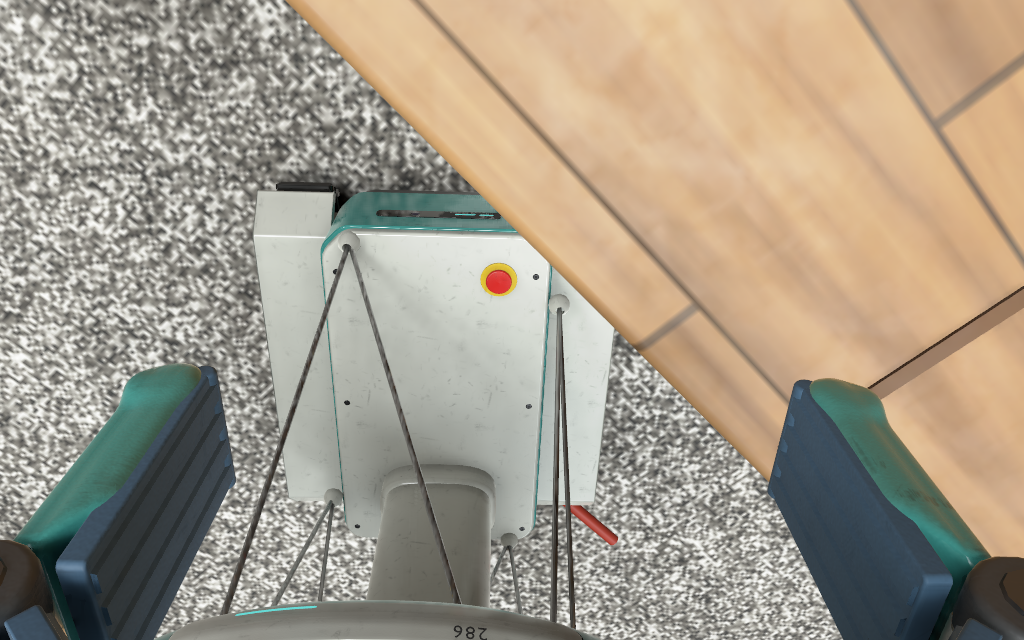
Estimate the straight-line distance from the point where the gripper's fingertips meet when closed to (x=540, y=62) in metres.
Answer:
0.227

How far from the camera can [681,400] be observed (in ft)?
4.452

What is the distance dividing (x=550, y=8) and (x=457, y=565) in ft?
2.640

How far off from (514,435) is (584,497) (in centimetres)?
22.1

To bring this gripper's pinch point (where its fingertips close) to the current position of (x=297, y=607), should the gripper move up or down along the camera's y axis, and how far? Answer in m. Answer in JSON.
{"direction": "down", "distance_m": 0.173}

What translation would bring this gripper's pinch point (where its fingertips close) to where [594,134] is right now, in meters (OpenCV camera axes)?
(0.037, -0.101, 0.203)

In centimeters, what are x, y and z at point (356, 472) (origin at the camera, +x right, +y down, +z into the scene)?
(-23.2, 22.8, 114.5)

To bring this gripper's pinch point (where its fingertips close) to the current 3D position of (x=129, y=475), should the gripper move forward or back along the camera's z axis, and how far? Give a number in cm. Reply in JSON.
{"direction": "back", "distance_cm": 3.2}

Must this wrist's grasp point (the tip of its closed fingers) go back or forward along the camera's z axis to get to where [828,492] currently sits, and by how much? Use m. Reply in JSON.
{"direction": "back", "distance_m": 0.019}

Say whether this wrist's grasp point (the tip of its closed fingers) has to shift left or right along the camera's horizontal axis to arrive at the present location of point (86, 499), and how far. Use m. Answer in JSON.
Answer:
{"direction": "left", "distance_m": 0.053}

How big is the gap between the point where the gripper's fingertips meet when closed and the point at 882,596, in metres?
0.063

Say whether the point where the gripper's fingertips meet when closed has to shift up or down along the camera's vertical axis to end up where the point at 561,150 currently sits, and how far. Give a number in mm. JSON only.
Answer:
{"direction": "up", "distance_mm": 94}

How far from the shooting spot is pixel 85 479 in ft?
0.331

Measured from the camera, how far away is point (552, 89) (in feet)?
1.078

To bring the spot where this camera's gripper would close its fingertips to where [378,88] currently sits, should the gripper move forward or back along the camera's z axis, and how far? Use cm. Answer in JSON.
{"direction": "forward", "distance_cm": 19.4}

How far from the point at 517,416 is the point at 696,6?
2.735ft

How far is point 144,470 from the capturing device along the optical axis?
10.4 cm

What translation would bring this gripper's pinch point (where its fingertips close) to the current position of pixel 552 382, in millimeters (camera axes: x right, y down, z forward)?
(62, 75, 1015)

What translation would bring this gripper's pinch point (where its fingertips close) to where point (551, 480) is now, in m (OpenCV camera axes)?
(0.065, 0.241, 1.106)

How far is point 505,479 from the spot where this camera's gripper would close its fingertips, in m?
1.045
